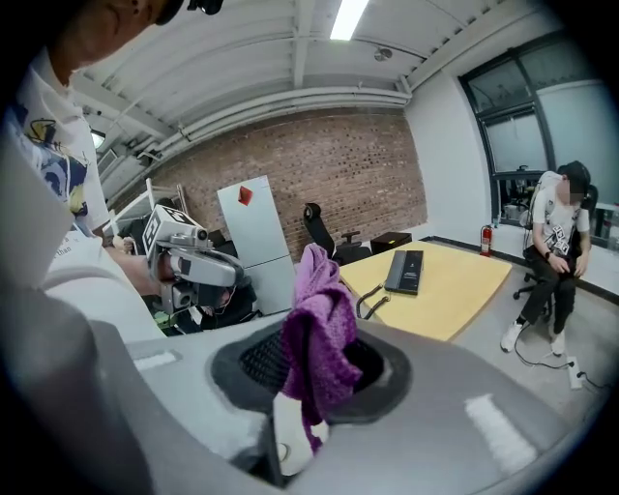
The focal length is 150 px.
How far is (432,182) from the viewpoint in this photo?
1887mm

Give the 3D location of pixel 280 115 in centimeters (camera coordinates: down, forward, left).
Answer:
(-181.1, 161.0, 49.6)

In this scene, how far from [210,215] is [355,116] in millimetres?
2580

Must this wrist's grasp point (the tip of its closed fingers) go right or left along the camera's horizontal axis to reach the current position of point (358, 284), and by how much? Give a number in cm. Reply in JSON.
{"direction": "right", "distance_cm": 18.4}

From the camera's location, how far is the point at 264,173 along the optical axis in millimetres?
1765

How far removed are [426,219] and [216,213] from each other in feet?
11.017

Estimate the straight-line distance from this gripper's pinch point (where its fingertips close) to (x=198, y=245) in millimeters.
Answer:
209

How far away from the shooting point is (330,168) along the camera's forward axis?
6.198 feet

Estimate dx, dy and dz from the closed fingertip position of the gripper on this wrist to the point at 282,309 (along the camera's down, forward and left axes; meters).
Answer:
(0.681, 1.467, 0.367)

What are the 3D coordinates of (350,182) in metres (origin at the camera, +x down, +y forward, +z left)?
(-0.910, 1.972, -0.499)

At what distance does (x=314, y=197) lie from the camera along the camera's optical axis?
76.55 inches

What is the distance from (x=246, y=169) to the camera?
5.622 feet

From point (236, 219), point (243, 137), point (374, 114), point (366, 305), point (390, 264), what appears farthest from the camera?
point (374, 114)

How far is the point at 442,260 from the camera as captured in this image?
54.1 cm

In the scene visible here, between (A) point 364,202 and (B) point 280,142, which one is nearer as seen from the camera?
(B) point 280,142

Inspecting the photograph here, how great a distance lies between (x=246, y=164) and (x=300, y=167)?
730mm

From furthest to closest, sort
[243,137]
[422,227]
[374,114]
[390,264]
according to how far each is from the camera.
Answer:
[422,227]
[374,114]
[243,137]
[390,264]

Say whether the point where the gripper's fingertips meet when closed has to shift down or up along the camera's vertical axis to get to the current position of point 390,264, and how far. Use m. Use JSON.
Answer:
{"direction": "down", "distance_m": 0.039}

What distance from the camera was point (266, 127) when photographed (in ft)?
5.333

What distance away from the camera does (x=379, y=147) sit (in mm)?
1909

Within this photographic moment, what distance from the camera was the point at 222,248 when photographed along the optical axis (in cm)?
130.7

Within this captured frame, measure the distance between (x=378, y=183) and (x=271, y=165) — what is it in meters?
1.569

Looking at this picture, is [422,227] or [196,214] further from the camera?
[422,227]

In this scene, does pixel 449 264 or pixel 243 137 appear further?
pixel 243 137

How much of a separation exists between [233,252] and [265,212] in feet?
1.691

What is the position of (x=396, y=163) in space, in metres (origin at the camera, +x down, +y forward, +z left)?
(-1.305, 1.987, -1.278)

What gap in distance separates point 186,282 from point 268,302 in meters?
1.489
